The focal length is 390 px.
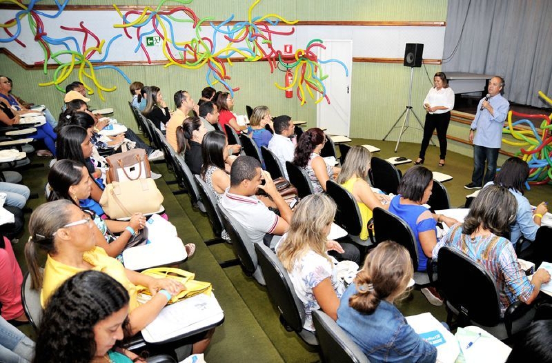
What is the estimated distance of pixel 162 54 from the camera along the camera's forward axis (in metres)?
7.79

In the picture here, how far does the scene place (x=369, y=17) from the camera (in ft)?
26.0

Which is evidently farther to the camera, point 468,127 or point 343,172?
point 468,127

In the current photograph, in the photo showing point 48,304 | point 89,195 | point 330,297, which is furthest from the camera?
point 89,195

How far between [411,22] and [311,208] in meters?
6.77

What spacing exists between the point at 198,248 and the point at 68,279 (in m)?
2.51

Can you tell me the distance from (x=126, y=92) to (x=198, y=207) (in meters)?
4.90

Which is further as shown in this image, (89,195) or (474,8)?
(474,8)

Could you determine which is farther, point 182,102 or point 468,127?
point 468,127

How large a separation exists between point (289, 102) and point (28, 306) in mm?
7837

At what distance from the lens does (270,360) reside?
254 cm

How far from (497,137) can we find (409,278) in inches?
178

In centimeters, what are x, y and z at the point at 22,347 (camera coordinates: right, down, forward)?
(-134, 87, 205)

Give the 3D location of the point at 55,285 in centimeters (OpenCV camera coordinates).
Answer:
(-103, 49, 183)

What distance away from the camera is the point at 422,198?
2.86 m

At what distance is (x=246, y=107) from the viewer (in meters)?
8.02

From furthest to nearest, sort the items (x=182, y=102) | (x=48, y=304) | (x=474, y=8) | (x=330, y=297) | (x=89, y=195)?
(x=474, y=8), (x=182, y=102), (x=89, y=195), (x=330, y=297), (x=48, y=304)

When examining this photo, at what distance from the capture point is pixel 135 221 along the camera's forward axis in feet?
8.46

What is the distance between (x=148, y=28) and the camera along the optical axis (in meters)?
7.53

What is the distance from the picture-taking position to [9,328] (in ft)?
6.67

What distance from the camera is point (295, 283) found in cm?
217

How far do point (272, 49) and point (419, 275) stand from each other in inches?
267

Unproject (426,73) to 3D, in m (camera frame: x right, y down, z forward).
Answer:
(2.99, -2.15, 7.73)
